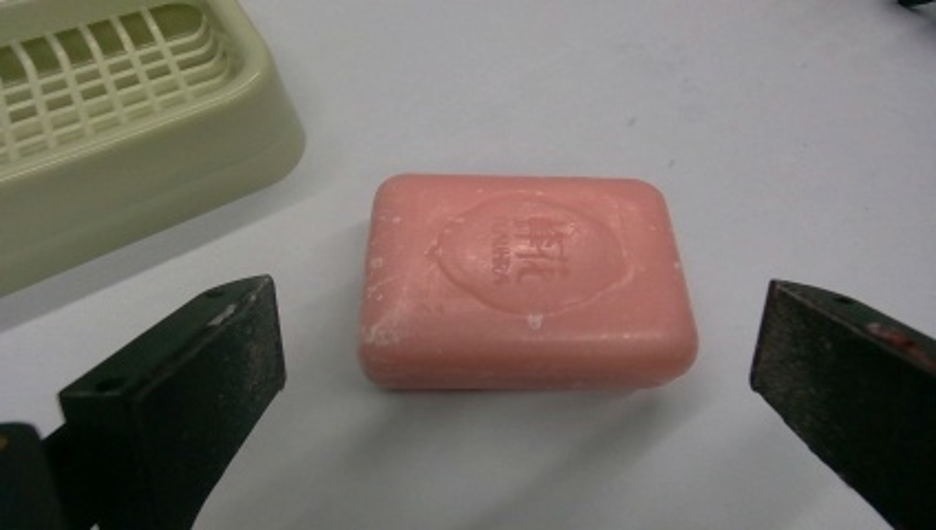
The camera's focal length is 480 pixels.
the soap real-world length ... 0.072 metres
